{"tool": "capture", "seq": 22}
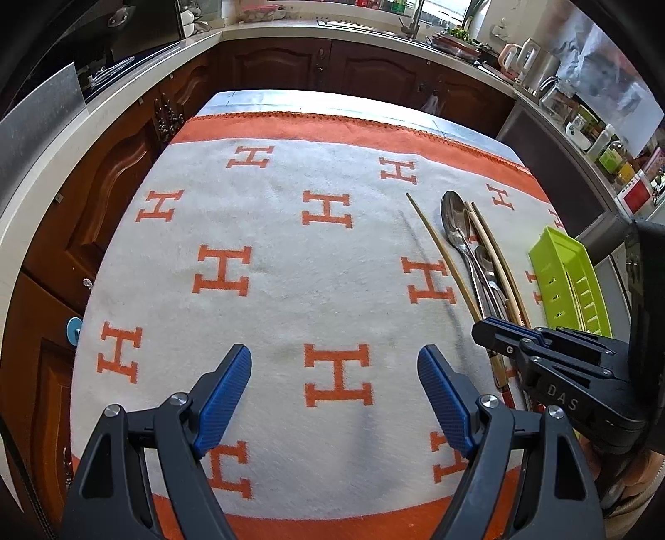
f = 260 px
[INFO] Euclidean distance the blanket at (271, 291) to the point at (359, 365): 0.085 meters
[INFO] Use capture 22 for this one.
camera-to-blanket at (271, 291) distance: 0.188 meters
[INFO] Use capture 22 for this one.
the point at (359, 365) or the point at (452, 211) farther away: the point at (452, 211)
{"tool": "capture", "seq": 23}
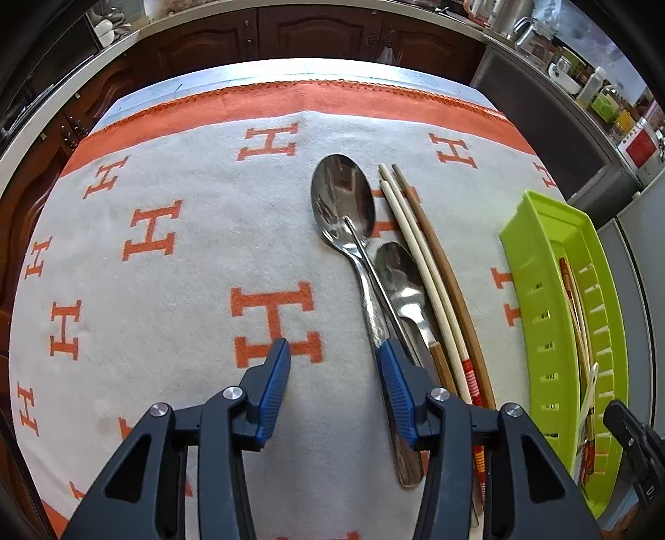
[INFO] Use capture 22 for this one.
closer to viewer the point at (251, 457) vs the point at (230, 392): the point at (230, 392)
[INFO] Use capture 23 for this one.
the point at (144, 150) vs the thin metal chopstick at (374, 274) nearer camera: the thin metal chopstick at (374, 274)
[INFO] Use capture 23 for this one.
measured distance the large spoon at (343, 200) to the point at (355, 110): 0.140 meters
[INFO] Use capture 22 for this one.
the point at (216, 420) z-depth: 0.075 meters
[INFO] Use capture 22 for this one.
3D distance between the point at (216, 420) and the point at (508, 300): 0.247 meters
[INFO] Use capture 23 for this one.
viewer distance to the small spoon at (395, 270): 0.140 meters
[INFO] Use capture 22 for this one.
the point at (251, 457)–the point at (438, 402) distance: 0.123 meters
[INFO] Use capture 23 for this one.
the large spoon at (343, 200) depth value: 0.147 meters
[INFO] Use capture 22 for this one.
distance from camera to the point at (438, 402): 0.089 meters
